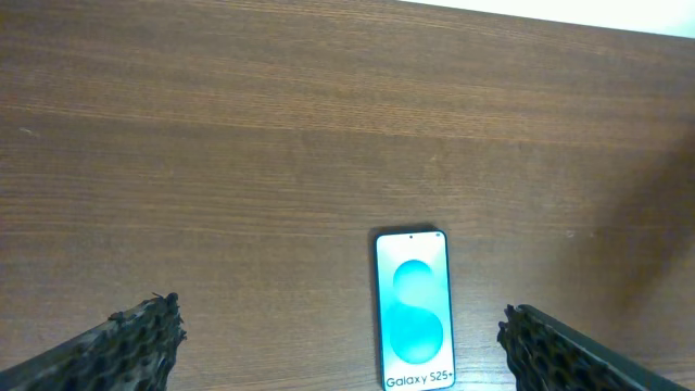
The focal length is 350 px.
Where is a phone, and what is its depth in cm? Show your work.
Pixel: (411, 254)
Edges: (379, 313), (449, 309)
Size in the image = sqrt((449 - 379)**2 + (313 - 309)**2) = 70 px
True size ~ 7.2 cm
Depth = focal length * true size / size in the image = 350 * 7.2 / 70 = 36.0 cm
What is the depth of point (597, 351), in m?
0.070
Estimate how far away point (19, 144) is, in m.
0.305
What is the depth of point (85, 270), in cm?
30.8
